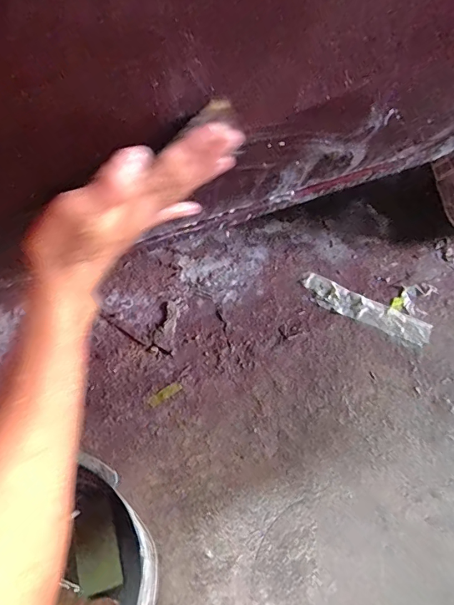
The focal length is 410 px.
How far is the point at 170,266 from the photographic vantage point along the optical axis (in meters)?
0.844

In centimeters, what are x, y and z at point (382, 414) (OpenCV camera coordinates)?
(25.4, 18.3, 67.5)

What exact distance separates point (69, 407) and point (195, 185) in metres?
0.212

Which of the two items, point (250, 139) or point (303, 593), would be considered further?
point (303, 593)

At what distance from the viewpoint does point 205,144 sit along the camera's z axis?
0.323 metres

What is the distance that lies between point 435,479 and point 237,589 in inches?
12.87

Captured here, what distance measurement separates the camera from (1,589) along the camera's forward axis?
0.852 feet

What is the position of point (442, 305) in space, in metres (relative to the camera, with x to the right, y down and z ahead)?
(0.393, 0.006, 0.754)

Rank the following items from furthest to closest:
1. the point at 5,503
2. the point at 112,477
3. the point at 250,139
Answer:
1. the point at 112,477
2. the point at 250,139
3. the point at 5,503

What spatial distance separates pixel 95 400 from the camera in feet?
2.377

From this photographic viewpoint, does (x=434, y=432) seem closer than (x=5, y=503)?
No

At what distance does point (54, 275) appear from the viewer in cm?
31.0

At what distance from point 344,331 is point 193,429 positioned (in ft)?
1.046

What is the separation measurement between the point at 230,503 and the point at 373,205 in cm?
62.4

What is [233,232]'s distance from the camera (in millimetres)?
863

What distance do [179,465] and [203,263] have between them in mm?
385

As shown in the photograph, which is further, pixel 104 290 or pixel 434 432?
pixel 104 290

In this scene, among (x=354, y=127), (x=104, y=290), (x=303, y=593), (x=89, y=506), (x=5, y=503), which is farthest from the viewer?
(x=104, y=290)

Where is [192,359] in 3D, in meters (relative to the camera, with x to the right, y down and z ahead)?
(-0.063, 0.105, 0.753)

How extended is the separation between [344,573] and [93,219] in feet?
1.886

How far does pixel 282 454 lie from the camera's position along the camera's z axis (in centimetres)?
66.0

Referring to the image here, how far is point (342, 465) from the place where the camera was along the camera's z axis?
2.106 ft

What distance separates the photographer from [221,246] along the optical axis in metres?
0.857
